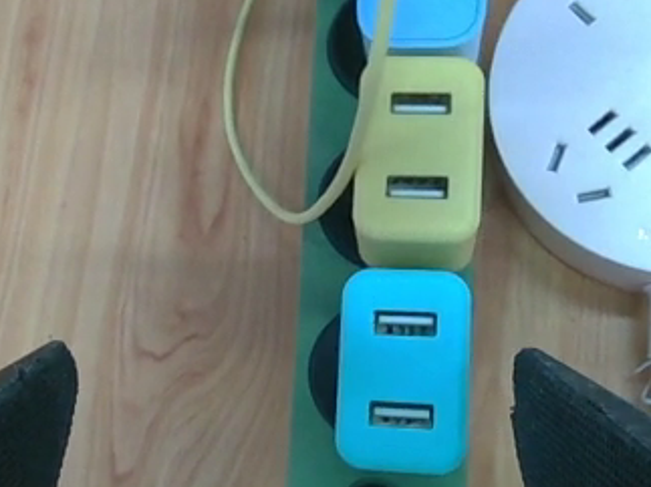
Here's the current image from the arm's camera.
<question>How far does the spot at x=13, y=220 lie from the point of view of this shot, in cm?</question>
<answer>28.0 centimetres</answer>
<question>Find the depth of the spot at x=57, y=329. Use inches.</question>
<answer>10.4 inches</answer>
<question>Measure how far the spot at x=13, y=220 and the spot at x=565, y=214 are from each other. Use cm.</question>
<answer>19.0 centimetres</answer>
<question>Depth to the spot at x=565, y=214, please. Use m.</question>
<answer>0.200 metres</answer>
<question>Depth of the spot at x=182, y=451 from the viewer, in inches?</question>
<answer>9.6 inches</answer>
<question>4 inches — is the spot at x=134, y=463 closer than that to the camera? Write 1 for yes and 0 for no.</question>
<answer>0</answer>
